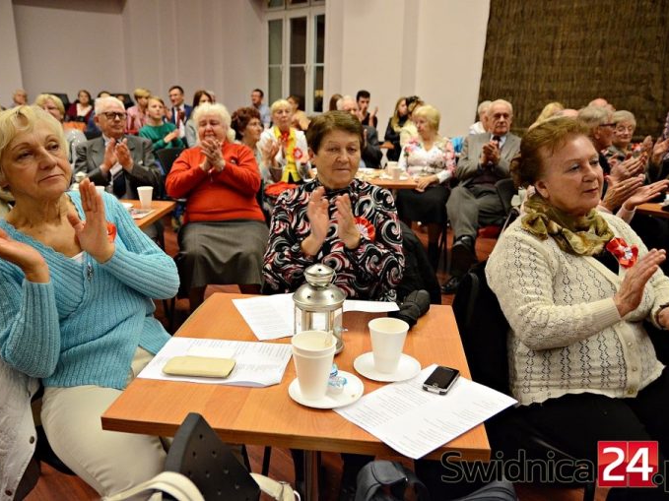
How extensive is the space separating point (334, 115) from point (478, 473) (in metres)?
1.34

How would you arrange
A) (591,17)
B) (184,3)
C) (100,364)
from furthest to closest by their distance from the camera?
(184,3)
(591,17)
(100,364)

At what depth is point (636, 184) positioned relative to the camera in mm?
2349

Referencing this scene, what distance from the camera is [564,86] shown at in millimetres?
6448

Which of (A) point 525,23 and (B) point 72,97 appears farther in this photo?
(B) point 72,97

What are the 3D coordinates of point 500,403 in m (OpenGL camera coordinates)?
(0.35, -0.32, -1.07)

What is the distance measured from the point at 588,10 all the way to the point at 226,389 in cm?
679

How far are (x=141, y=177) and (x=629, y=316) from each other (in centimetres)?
304

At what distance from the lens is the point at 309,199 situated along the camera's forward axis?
1.83m

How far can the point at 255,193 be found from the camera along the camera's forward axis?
3249 millimetres

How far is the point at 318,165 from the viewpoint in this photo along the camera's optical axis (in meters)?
2.02

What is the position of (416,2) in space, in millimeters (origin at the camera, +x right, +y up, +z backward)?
(1151, 3500, -7217)

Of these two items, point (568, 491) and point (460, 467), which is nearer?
point (460, 467)

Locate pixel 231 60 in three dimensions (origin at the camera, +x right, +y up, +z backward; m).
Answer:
(-2.12, 3.89, -10.45)

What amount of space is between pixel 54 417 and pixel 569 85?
6762 mm

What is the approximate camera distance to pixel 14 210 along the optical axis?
1.45 meters

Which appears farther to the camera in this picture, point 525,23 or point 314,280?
point 525,23

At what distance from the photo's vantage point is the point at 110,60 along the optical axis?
1172 centimetres

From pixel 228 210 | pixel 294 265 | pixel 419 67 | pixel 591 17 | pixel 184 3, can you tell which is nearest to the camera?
pixel 294 265

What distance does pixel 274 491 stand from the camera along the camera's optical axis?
0.94m

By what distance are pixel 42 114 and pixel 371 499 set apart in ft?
4.49

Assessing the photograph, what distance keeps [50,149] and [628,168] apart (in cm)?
258

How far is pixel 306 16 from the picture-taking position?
9614mm
